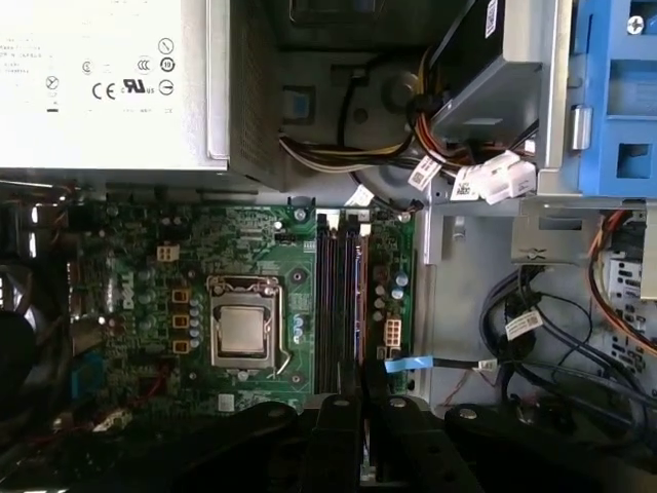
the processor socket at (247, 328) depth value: 28 centimetres
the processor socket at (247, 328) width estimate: 5 centimetres
